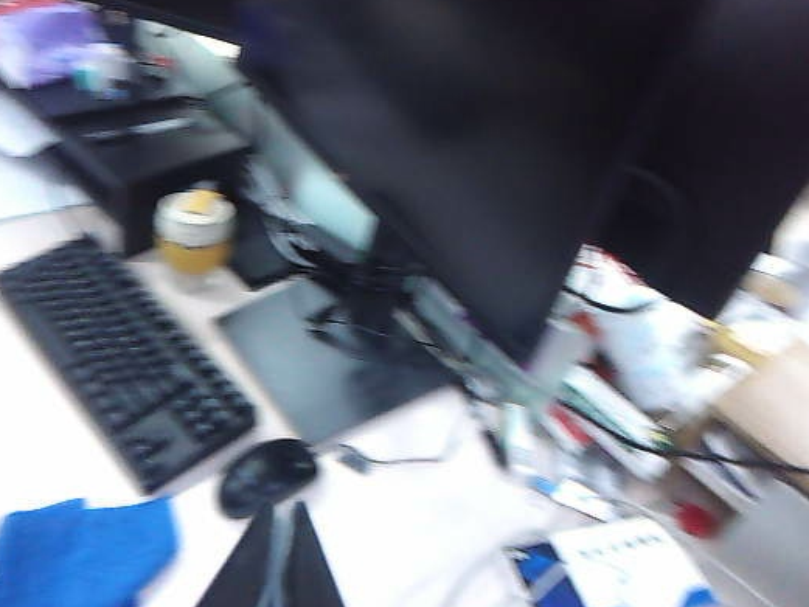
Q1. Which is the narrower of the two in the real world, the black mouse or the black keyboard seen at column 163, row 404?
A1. black mouse

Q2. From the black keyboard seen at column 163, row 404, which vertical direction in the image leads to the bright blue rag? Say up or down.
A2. down

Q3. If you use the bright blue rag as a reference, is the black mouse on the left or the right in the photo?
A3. right

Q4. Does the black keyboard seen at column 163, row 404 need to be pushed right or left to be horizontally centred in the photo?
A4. right

